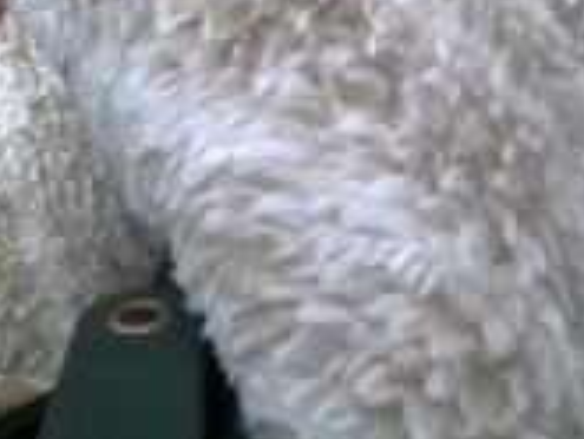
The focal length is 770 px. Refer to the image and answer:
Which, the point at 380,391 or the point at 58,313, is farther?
the point at 58,313

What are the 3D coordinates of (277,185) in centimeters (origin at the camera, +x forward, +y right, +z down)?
(7.0, -0.1, -0.3)

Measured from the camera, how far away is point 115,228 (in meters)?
0.107

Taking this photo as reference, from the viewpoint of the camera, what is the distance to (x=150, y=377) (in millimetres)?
70

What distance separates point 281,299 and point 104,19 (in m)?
0.036

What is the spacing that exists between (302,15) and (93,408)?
0.040 meters

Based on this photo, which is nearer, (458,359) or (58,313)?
(458,359)

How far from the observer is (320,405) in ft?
0.214

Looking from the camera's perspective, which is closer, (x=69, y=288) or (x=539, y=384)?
(x=539, y=384)

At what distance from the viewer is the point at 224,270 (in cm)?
7.1

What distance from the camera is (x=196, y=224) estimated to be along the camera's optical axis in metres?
0.072

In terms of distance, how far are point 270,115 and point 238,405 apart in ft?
0.088

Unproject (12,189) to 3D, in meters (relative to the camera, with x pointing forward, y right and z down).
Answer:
(0.115, -0.041, -0.005)

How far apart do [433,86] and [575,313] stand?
24 millimetres

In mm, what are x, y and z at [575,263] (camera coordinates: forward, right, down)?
(69, 26, 4)

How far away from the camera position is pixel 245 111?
73mm

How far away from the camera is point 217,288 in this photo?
71 millimetres

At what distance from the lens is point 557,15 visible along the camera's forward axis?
77 mm

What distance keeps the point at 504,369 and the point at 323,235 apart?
0.019 m

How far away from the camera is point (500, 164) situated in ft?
0.228

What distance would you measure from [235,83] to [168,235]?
0.053 feet
